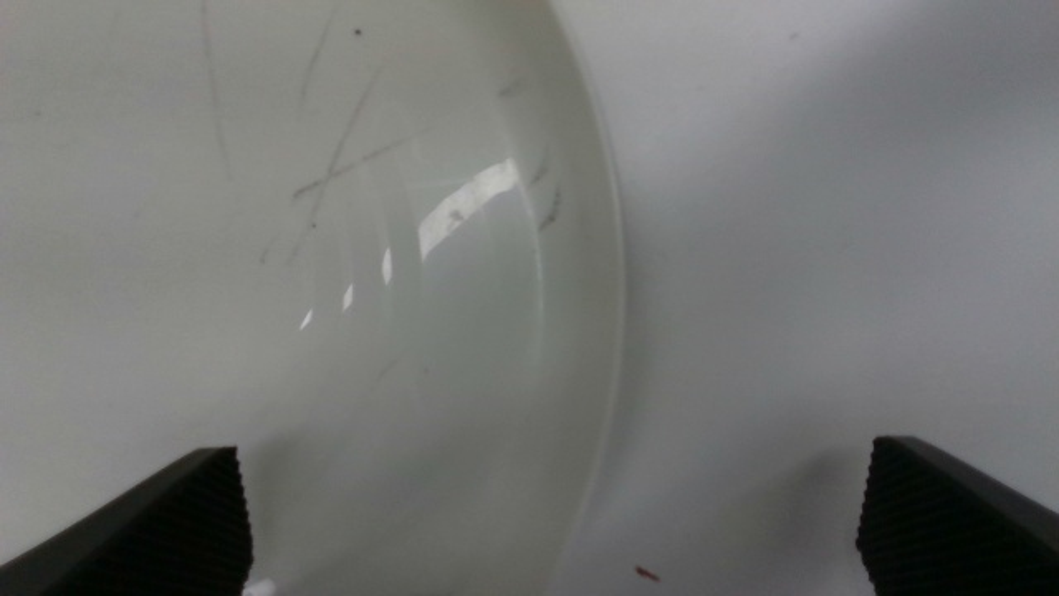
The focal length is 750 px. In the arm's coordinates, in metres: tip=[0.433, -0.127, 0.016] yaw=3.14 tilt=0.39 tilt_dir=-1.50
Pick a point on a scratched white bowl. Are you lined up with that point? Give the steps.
Scratched white bowl: at (310, 250)
Where the gripper would land: (563, 486)
Offset right in the image ≈ -0.045 m
Offset up in the image ≈ 0.042 m
Image right, in the arm's axes = (cos(yaw), sin(yaw)) = (cos(3.14), sin(3.14)) = (-1.000, 0.002)
Image up, in the arm's axes = (-sin(yaw), cos(yaw)) = (-0.002, -1.000)
Move = offset right × image right + offset up × image up = -0.045 × (-1.000, 0.002) + 0.042 × (-0.002, -1.000) = (0.045, -0.042) m
Target = tip + move = (0.433, -0.127) + (0.045, -0.042) = (0.478, -0.169) m
Length of the move = √(0.045² + (-0.042)²) = 0.062 m
Lined up (within 0.02 m)? 0.062 ≥ 0.02, so no
